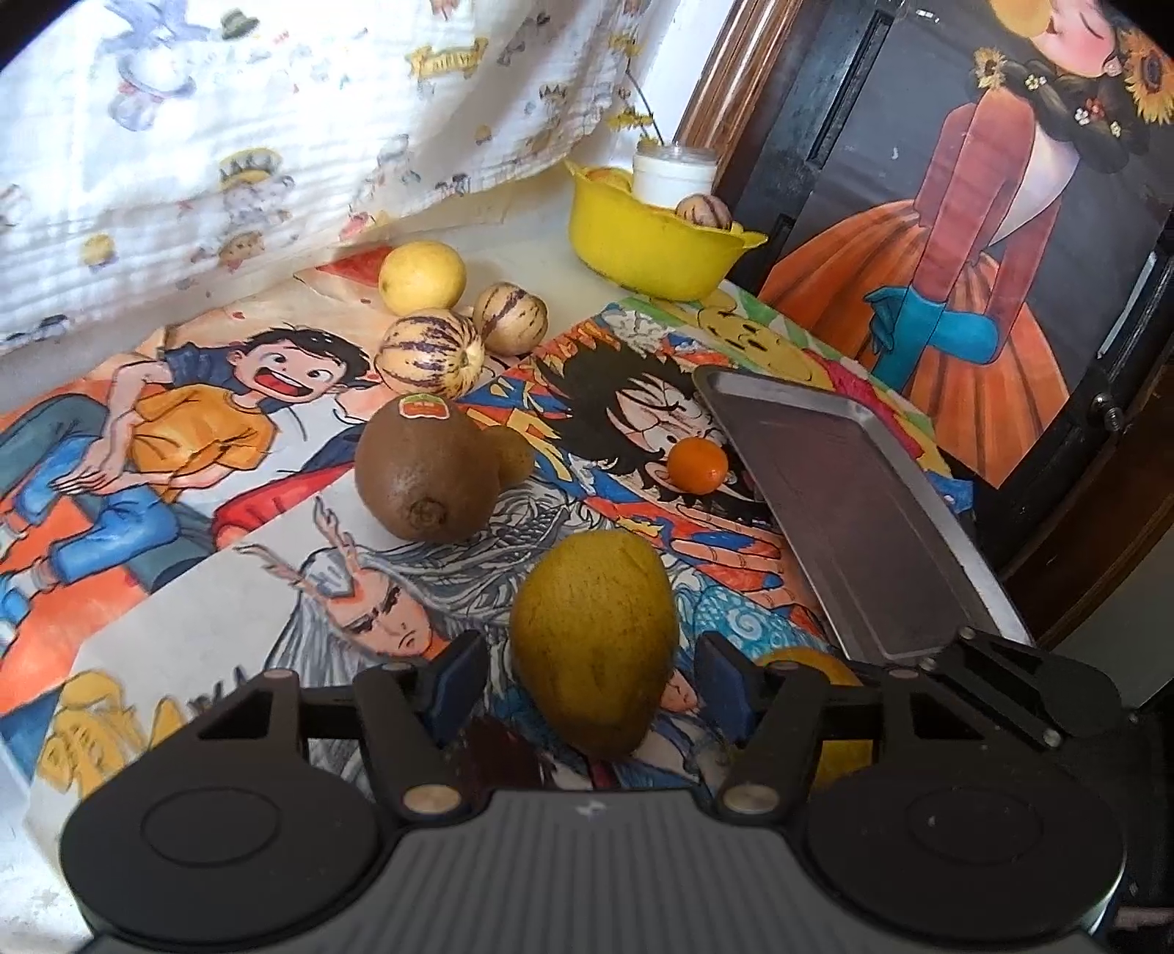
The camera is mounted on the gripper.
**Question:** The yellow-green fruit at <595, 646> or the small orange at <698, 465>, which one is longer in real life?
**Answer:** The yellow-green fruit

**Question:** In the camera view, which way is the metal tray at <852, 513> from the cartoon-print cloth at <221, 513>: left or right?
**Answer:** Right

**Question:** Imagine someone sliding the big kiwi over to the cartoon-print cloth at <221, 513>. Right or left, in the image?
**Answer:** Left

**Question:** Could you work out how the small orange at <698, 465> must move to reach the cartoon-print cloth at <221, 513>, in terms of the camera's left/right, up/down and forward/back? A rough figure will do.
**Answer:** Left by 8 in; down by 1 in; back by 4 in

